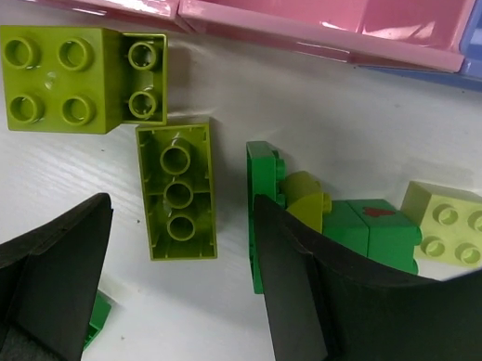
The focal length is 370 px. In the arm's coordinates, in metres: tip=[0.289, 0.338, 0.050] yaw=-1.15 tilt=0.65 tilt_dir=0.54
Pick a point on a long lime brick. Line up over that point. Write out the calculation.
Long lime brick: pixel (179, 191)
Spot straight below the gripper: (184, 193)
Gap right in the picture ≈ -0.003 m
Gap up in the picture ≈ -0.001 m
Picture right, in the arm's axes = (cos(yaw), sin(yaw)) = (cos(-1.15), sin(-1.15)) = (0.408, -0.913)
Picture up, in the arm's axes = (-sin(yaw), cos(yaw)) = (0.913, 0.408)
Move = gap right × picture right + gap up × picture up = -0.003 × (0.408, -0.913) + (-0.001) × (0.913, 0.408) = (-0.002, 0.002) m
New position = tip + move = (0.289, 0.338) + (-0.002, 0.002) = (0.287, 0.340) m
Distance to move = √((-0.002)² + 0.002²) = 0.003 m
Already lined up (within 0.02 m)? 0.003 < 0.02, so yes
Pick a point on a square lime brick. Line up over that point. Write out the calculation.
Square lime brick: pixel (57, 80)
Spot straight below the gripper: (184, 193)
Gap right in the picture ≈ -0.032 m
Gap up in the picture ≈ 0.049 m
Picture right, in the arm's axes = (cos(yaw), sin(yaw)) = (cos(-1.15), sin(-1.15)) = (0.408, -0.913)
Picture up, in the arm's axes = (-sin(yaw), cos(yaw)) = (0.913, 0.408)
Move = gap right × picture right + gap up × picture up = -0.032 × (0.408, -0.913) + 0.049 × (0.913, 0.408) = (0.032, 0.049) m
New position = tip + move = (0.289, 0.338) + (0.032, 0.049) = (0.321, 0.387) m
Distance to move = √(0.032² + 0.049²) = 0.059 m
Already lined up (within 0.02 m)? 0.059 ≥ 0.02, so no
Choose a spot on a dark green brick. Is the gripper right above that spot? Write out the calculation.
Dark green brick: pixel (264, 174)
Spot straight below the gripper: (184, 193)
Gap right in the picture ≈ 0.034 m
Gap up in the picture ≈ 0.011 m
Picture right, in the arm's axes = (cos(yaw), sin(yaw)) = (cos(-1.15), sin(-1.15)) = (0.408, -0.913)
Picture up, in the arm's axes = (-sin(yaw), cos(yaw)) = (0.913, 0.408)
Move = gap right × picture right + gap up × picture up = 0.034 × (0.408, -0.913) + 0.011 × (0.913, 0.408) = (0.024, -0.027) m
New position = tip + move = (0.289, 0.338) + (0.024, -0.027) = (0.313, 0.311) m
Distance to move = √(0.024² + (-0.027)²) = 0.036 m
Lined up (within 0.02 m)? 0.036 ≥ 0.02, so no
